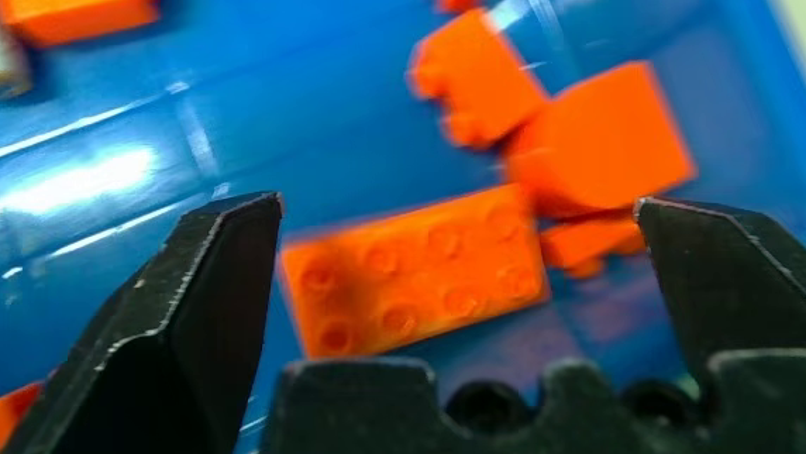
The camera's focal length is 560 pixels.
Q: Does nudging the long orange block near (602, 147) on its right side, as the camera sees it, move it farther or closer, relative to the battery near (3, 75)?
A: closer
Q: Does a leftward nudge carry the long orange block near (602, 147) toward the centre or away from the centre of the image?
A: toward the centre
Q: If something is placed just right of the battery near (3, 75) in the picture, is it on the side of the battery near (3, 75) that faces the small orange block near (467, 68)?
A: yes
